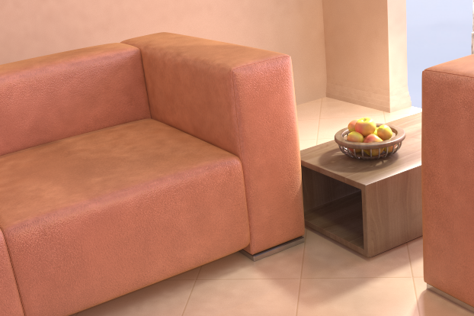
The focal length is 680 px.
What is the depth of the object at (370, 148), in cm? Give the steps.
Edges: (334, 141), (404, 138)
Real size ≈ 23.9 cm
Size in the image = √((404 − 334)² + (141 − 138)²) = 70 px
Distance from the camera = focal length × real size ÷ size in the image = 680 × 23.9 ÷ 70 = 232.2 cm
